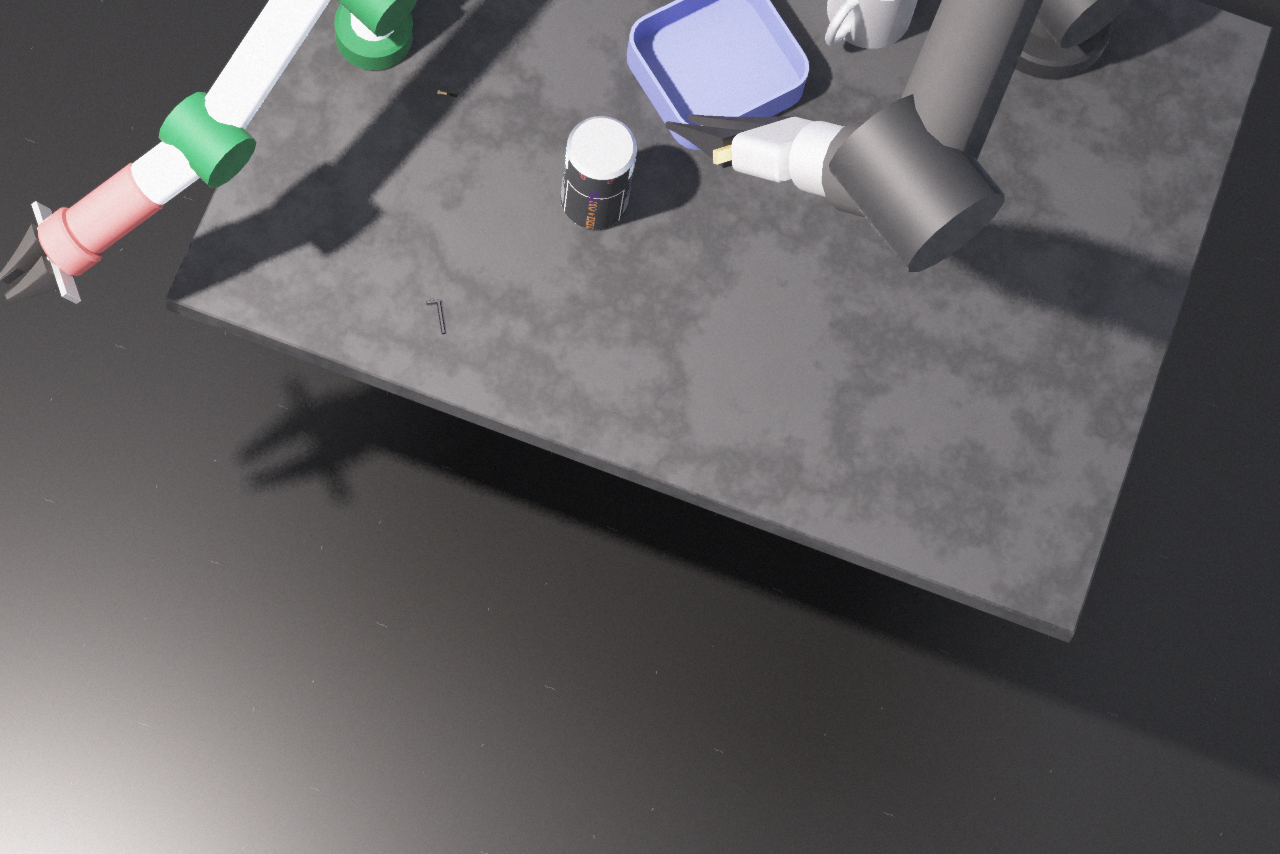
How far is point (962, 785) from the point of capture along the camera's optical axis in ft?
11.624

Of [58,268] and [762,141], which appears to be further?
[58,268]

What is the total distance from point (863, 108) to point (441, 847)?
952 millimetres

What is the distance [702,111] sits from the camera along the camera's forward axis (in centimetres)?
312.4

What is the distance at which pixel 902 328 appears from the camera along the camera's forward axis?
3.061 m

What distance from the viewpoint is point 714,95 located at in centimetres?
313.1

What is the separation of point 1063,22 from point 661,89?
0.393 meters

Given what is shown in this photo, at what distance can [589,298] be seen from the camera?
10.000 feet

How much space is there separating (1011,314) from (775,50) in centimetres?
35.7

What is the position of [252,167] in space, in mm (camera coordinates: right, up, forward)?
(-375, 251, 3070)

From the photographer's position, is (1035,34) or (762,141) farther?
(1035,34)

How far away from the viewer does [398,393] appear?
302.4 cm

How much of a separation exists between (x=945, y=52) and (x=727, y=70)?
0.637 m

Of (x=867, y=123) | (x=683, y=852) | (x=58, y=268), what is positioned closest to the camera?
(x=867, y=123)

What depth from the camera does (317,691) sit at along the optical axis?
11.567 ft

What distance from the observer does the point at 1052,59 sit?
313.7cm

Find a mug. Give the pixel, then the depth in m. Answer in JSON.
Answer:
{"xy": [868, 21], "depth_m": 3.115}

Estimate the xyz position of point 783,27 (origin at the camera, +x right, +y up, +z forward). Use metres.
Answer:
(0.141, 0.393, 3.119)
